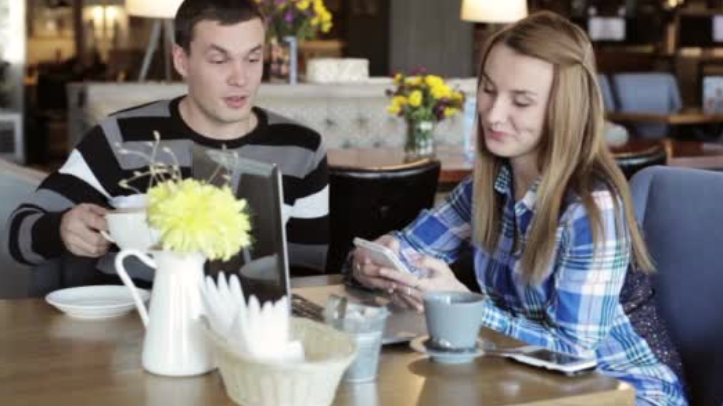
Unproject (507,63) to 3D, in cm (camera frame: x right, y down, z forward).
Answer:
(26, -24, 201)

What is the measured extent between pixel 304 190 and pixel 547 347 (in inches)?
36.9

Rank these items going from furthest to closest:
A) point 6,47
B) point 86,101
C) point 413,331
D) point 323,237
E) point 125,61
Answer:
point 125,61 > point 6,47 > point 86,101 > point 323,237 > point 413,331

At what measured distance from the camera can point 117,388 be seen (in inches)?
61.9

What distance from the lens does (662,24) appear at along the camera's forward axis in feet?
39.8

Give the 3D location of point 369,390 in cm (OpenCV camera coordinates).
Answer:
(1, 26, 158)

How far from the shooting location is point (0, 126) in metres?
9.58

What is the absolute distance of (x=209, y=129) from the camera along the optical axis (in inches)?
101

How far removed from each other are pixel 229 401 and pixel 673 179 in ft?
3.93

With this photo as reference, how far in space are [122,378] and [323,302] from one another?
1.76 feet

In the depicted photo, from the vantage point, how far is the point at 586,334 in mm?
1898

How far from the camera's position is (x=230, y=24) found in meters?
2.45

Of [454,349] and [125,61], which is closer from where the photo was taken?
[454,349]

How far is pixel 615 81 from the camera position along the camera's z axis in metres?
9.73

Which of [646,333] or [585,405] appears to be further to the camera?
[646,333]

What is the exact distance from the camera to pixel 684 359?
2268mm

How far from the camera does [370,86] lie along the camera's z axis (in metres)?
6.75

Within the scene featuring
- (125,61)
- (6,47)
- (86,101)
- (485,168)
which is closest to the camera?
(485,168)

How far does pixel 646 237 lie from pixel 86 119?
4183 millimetres

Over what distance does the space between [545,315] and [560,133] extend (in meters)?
0.32

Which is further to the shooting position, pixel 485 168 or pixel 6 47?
pixel 6 47

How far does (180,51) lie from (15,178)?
1.39 meters

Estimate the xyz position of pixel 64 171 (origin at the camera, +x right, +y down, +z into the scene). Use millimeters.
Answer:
(-666, -71, 2570)
